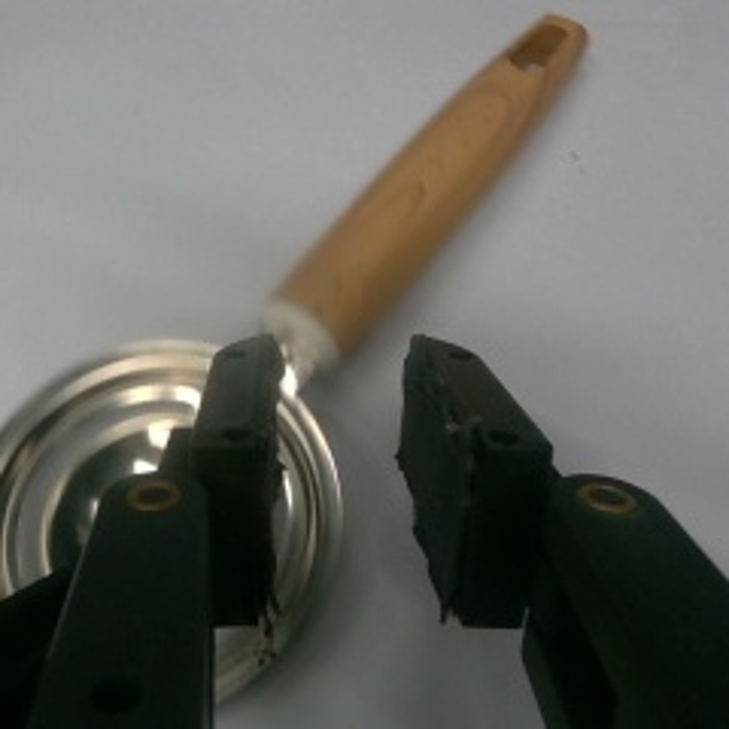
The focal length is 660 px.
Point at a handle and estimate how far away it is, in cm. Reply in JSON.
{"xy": [350, 280], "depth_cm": 13.7}
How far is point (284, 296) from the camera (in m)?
0.137
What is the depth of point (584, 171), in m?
0.169
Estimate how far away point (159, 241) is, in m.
0.169
